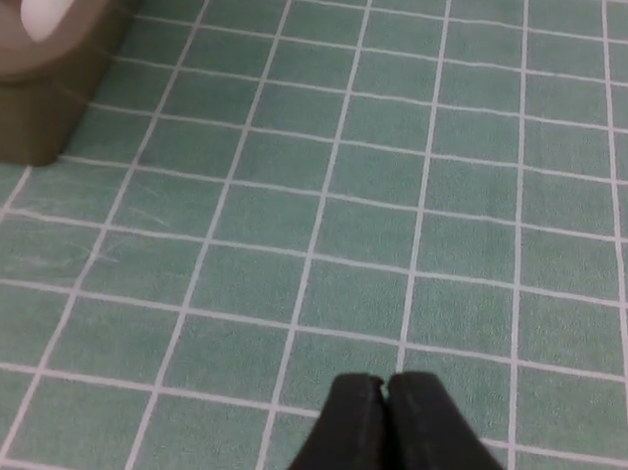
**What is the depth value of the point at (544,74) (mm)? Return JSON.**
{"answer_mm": 513}

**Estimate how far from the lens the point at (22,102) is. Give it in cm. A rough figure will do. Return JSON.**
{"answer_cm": 40}

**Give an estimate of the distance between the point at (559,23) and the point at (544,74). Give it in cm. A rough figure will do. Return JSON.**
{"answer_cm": 5}

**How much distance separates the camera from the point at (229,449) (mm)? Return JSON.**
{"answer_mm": 357}

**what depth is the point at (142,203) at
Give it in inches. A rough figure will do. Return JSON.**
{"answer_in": 17}

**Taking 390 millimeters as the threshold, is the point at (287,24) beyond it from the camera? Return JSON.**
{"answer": true}

